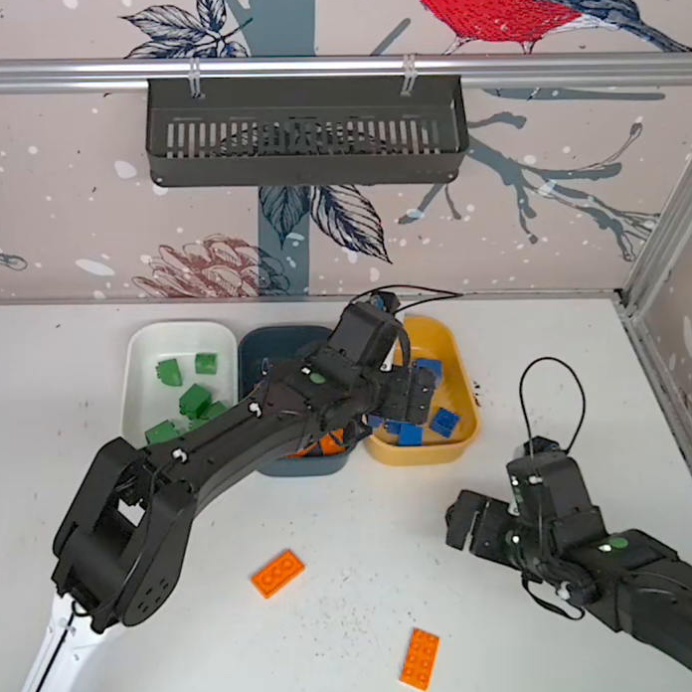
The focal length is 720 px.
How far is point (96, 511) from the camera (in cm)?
57.6
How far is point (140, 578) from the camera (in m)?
0.550
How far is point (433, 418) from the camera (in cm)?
104.2
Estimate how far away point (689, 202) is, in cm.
110.1
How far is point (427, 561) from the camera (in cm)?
93.7
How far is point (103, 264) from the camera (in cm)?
122.4
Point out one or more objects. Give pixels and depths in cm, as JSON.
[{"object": "orange lego brick lone", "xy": [423, 648], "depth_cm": 85.6}, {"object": "orange lego brick tilted", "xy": [284, 568], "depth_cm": 92.0}]
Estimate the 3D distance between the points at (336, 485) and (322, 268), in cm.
40.1
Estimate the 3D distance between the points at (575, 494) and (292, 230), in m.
0.654
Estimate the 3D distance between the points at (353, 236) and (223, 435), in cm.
66.3
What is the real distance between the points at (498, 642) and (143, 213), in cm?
79.7
